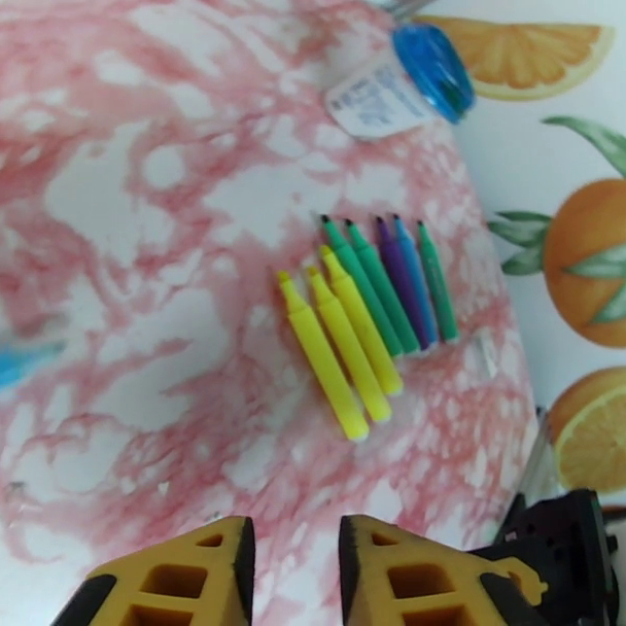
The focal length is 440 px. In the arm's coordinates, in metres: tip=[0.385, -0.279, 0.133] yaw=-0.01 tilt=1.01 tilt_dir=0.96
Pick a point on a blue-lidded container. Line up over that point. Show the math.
Blue-lidded container: pixel (414, 83)
Where the gripper would land: (119, 482)
Error right in the picture ≈ 0.142 m
Error up in the picture ≈ 0.269 m
Picture right, in the arm's axes = (cos(yaw), sin(yaw)) = (cos(-0.01), sin(-0.01)) = (1.000, -0.010)
Picture up, in the arm's axes = (-sin(yaw), cos(yaw)) = (0.010, 1.000)
Move = error right × picture right + error up × picture up = 0.142 × (1.000, -0.010) + 0.269 × (0.010, 1.000) = (0.145, 0.268) m
Target = tip + move = (0.385, -0.279) + (0.145, 0.268) = (0.530, -0.011) m
Distance to move = √(0.145² + 0.268²) = 0.305 m
Already lined up (within 0.02 m)? 0.305 ≥ 0.02, so no
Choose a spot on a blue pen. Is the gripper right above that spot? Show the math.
Blue pen: pixel (405, 242)
Where the gripper would land: (119, 482)
Error right in the picture ≈ 0.224 m
Error up in the picture ≈ 0.190 m
Picture right, in the arm's axes = (cos(yaw), sin(yaw)) = (cos(-0.01), sin(-0.01)) = (1.000, -0.010)
Picture up, in the arm's axes = (-sin(yaw), cos(yaw)) = (0.010, 1.000)
Move = error right × picture right + error up × picture up = 0.224 × (1.000, -0.010) + 0.190 × (0.010, 1.000) = (0.226, 0.188) m
Target = tip + move = (0.385, -0.279) + (0.226, 0.188) = (0.611, -0.091) m
Distance to move = √(0.226² + 0.188²) = 0.294 m
Lined up (within 0.02 m)? 0.294 ≥ 0.02, so no
